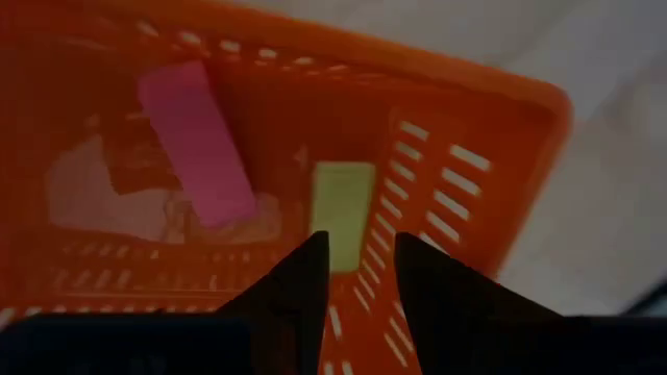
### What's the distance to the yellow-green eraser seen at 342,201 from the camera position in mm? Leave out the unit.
129

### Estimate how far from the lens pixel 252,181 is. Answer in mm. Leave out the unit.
124

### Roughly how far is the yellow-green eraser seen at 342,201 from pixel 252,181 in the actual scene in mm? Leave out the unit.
34

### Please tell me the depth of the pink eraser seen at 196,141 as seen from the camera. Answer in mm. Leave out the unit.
108

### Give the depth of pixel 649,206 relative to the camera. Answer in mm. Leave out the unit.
192

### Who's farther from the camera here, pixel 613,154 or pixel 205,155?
pixel 613,154

